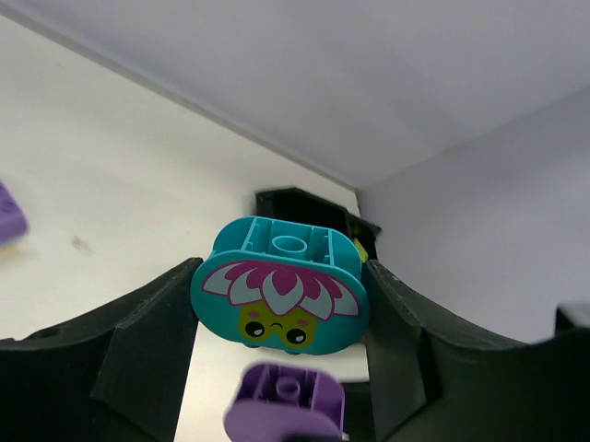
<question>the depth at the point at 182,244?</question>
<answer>Roughly 482 millimeters from the viewpoint.</answer>
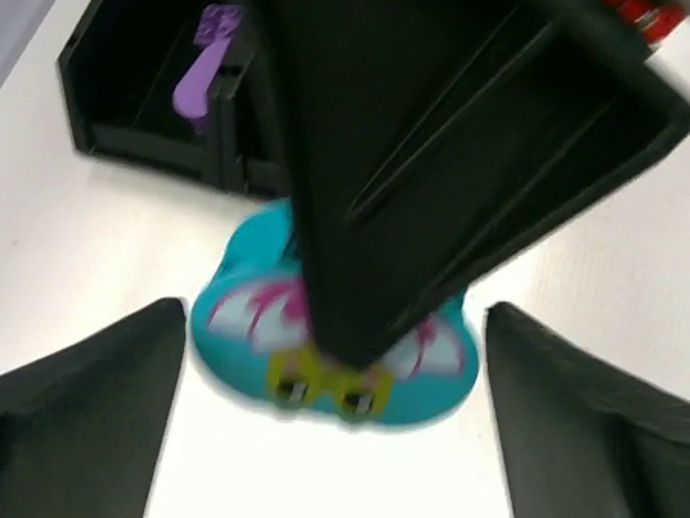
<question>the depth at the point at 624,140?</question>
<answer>Roughly 89 millimeters from the viewpoint.</answer>
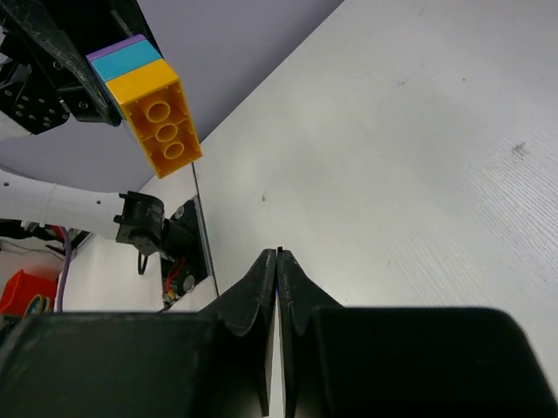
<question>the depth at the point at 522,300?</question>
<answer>Roughly 301 millimeters from the viewpoint.</answer>
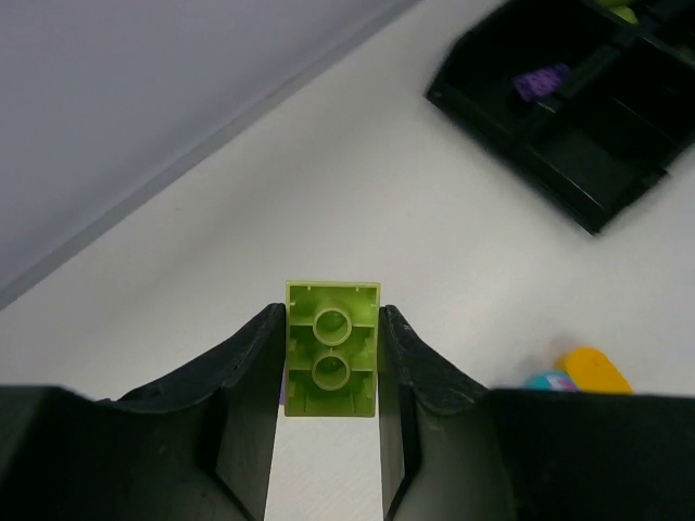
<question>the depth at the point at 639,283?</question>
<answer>Roughly 421 millimeters from the viewpoint.</answer>
